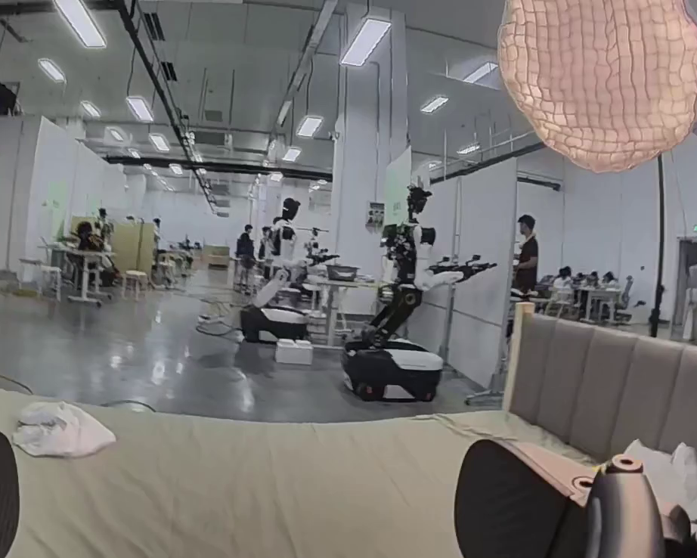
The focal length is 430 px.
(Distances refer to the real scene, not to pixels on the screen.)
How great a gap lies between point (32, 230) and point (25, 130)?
1799 mm

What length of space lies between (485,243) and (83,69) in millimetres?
7306

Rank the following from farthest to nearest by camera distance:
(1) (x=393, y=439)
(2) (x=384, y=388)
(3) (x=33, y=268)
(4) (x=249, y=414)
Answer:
(3) (x=33, y=268), (2) (x=384, y=388), (4) (x=249, y=414), (1) (x=393, y=439)

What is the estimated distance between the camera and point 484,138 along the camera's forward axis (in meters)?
9.189

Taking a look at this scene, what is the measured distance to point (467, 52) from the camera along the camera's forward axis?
732.9 centimetres

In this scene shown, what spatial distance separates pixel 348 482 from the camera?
91.5 cm

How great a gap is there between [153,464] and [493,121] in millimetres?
9735

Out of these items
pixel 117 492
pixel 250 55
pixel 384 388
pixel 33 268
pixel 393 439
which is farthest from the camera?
pixel 250 55

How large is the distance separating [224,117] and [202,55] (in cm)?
135.2

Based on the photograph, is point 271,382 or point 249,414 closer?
point 249,414

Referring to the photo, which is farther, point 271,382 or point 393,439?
point 271,382

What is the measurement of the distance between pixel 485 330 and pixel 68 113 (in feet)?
25.671

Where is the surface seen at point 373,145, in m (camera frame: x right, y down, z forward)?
(0.450, -2.073, 6.563)

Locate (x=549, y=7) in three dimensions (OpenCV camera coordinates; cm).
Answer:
(78.9, -93.3, 126.5)

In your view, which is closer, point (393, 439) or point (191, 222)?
point (393, 439)

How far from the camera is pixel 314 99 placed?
24.302ft

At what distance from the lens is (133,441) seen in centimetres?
92.0

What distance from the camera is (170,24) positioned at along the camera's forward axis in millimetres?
6265

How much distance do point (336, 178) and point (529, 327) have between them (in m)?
5.429

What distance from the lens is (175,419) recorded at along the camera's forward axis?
111.1 centimetres

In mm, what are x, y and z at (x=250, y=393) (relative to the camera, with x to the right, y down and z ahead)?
(-656, 809, 2879)

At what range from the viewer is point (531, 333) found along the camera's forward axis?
1.403 m

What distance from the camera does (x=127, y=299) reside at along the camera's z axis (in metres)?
5.888
